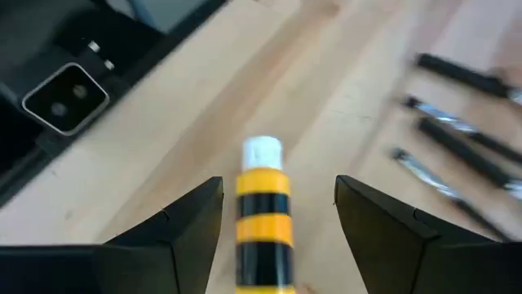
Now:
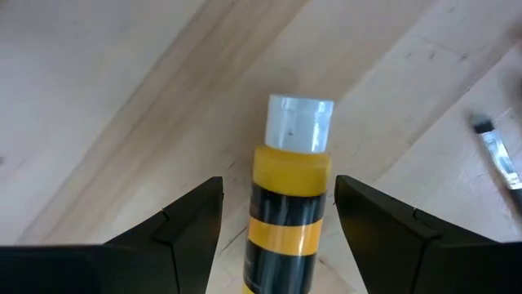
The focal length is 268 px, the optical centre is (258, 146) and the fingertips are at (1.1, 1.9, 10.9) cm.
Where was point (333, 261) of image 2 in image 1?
[316, 287]
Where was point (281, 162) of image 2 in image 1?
[254, 175]
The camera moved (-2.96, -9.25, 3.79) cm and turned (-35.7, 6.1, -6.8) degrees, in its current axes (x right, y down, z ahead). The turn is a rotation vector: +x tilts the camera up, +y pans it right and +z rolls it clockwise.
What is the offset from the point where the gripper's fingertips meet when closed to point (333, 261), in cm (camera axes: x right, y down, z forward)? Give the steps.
In image 1: (316, 287)
Lens distortion: small
With the camera's turn undone = (316, 287) rotated by (35.7, -6.1, 6.8) degrees = (276, 112)
Disparity in y = 112 - 261 = -149 px
Pixels from centre = 112 - 146 = -34 px
Depth = (focal length * move down - pixels from centre * move ahead) / disparity = (268 * (-9.25) - (-34) * 3.79) / (-149) = (-2479 - (-128.86)) / (-149) = -2350.14 / (-149) = 15.8 cm
Right of the camera = (x - centre x) * depth / focal length = (333 - 258) * 15.8 / 268 = 4.4 cm
Down from the camera = (y - centre y) * depth / focal length = (261 - 146) * 15.8 / 268 = 6.8 cm
Offset = (right, down, depth) - fingertips = (4.4, 6.8, 15.8) - (1.1, 1.9, 10.9) = (3.3, 4.9, 4.9) cm
Would closing now pinch that exact spot? no
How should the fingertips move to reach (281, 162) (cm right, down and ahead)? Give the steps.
In image 1: (254, 175)
Lens distortion: small
With the camera's turn undone = (254, 175) rotated by (35.7, -6.1, 6.8) degrees = (229, -9)
Disparity in y = -9 - 162 = -171 px
Pixels from centre = -9 - 146 = -155 px
Depth = (focal length * move down - pixels from centre * move ahead) / disparity = (268 * (-9.25) - (-155) * 3.79) / (-171) = (-2479 - (-587.45)) / (-171) = -1891.55 / (-171) = 11.1 cm
Right of the camera = (x - centre x) * depth / focal length = (281 - 258) * 11.1 / 268 = 1.0 cm
Down from the camera = (y - centre y) * depth / focal length = (162 - 146) * 11.1 / 268 = 0.7 cm
Offset = (right, down, depth) - fingertips = (1.0, 0.7, 11.1) - (1.1, 1.9, 10.9) = (-0.1, -1.2, 0.2) cm
Would closing now pinch that exact spot? maybe
